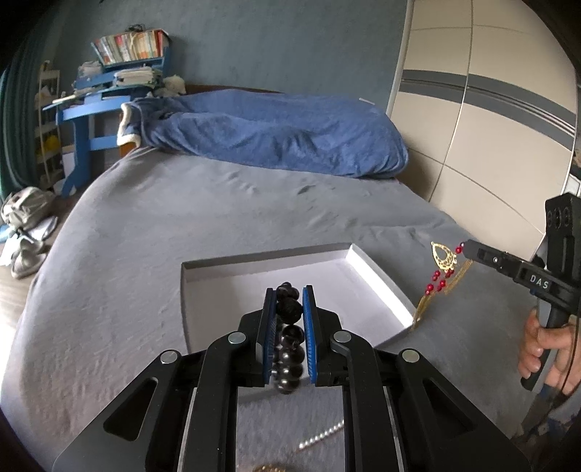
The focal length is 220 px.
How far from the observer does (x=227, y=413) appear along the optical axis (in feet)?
0.148

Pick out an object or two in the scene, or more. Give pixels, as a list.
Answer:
- red-bead gold earring (441,271)
- black bead bracelet (289,341)

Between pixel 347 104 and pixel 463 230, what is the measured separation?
89.2 cm

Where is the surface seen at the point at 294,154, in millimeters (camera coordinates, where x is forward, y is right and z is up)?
(919, 16, 369)

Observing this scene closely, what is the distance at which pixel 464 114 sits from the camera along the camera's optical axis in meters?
0.983

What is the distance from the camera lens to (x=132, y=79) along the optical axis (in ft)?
2.250

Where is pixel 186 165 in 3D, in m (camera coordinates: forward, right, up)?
(0.712, -0.376, 0.271)

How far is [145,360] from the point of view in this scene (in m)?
0.181

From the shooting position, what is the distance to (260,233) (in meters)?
0.440

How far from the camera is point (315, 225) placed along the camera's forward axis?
20.00 inches

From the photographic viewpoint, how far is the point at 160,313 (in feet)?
0.784

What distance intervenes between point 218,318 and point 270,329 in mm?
199

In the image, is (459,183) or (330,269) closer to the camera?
(330,269)

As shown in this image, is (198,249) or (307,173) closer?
(198,249)

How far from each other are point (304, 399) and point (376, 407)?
188mm

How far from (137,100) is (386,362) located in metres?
1.173

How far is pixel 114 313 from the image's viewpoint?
21.1cm

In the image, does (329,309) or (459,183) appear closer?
(329,309)
